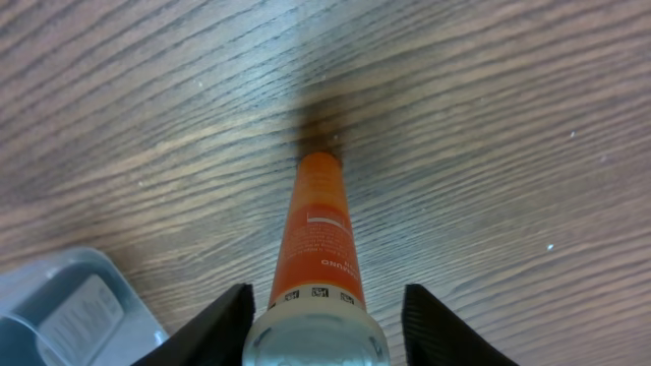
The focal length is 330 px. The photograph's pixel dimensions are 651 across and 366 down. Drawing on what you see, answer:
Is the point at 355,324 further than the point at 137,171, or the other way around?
the point at 137,171

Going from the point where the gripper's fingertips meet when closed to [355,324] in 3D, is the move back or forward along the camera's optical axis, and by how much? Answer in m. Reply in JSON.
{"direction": "back", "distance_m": 0.021}

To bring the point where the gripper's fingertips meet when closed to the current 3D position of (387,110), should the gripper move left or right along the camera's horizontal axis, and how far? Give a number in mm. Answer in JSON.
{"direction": "right", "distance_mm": 37}

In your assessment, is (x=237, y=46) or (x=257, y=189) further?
(x=257, y=189)

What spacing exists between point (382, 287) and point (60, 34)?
0.808ft

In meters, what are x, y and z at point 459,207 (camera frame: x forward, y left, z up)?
(0.212, -0.088, -0.017)

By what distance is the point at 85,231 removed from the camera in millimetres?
217

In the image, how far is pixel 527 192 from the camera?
0.209 m

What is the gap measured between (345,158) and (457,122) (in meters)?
0.069

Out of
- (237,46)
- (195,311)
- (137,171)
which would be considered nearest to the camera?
(237,46)

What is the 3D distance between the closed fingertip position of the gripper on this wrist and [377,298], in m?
0.156

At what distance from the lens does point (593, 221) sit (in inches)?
8.51

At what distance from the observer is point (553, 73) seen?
183 millimetres

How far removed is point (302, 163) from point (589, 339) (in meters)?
0.262

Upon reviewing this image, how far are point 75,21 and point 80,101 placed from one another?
42 mm

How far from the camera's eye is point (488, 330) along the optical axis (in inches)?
9.81

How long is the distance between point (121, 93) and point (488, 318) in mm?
289

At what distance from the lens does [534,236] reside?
0.722 feet

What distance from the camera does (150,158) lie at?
0.654ft

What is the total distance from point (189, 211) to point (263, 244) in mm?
52

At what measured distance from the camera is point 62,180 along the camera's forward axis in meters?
0.204

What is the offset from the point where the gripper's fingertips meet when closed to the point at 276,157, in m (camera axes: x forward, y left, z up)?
(0.105, 0.028, 0.050)

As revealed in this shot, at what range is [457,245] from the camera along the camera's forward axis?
0.222 metres

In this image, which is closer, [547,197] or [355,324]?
[355,324]

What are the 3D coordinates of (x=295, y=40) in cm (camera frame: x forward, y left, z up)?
(17.7, 1.5, 7.6)

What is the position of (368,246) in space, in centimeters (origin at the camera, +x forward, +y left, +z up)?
(22.2, -3.1, -4.4)

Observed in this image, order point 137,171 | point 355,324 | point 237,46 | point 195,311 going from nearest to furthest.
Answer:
point 355,324 < point 237,46 < point 137,171 < point 195,311
